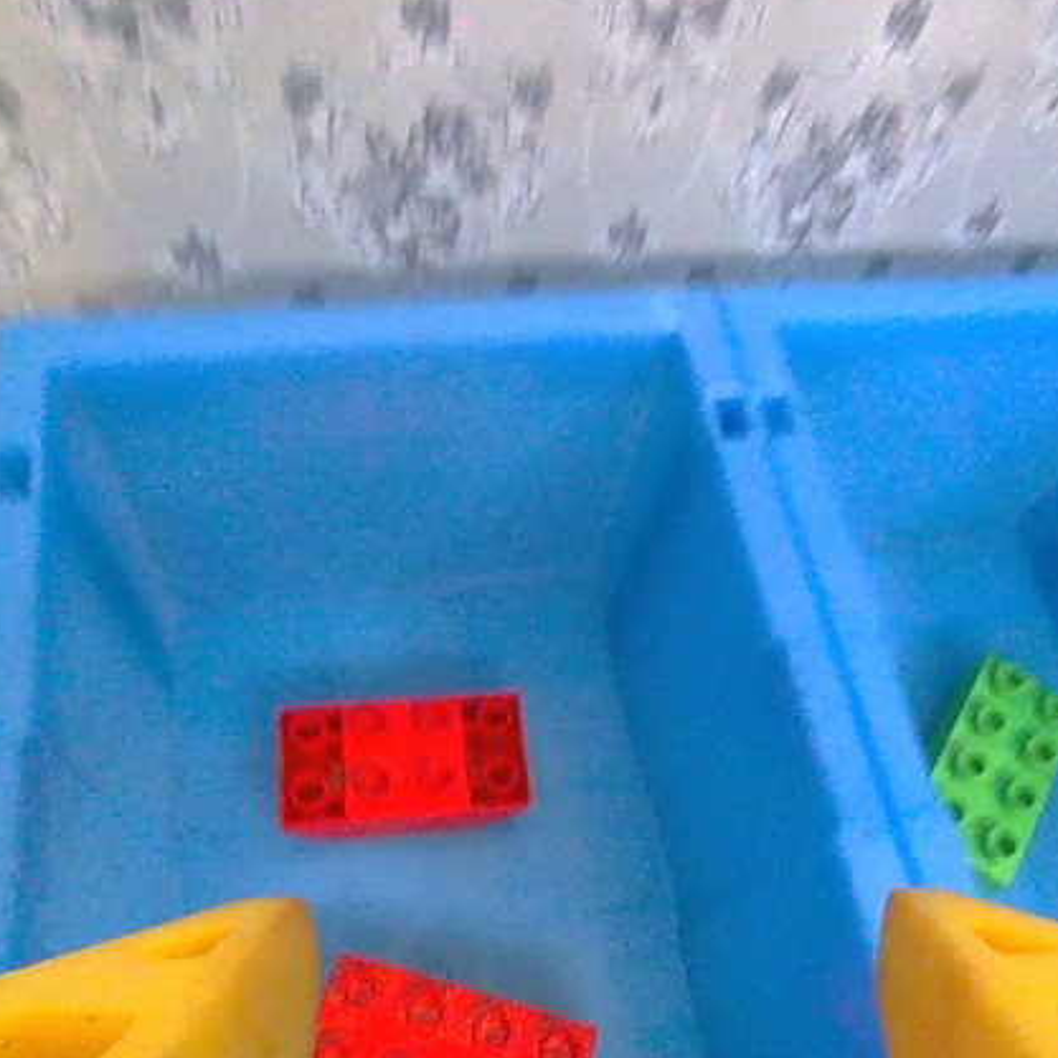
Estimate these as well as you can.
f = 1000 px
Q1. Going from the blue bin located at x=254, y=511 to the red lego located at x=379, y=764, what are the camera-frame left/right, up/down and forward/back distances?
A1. 3.0 cm to the right, 6.5 cm down and 0.7 cm forward.

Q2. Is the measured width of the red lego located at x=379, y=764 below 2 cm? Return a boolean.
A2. False

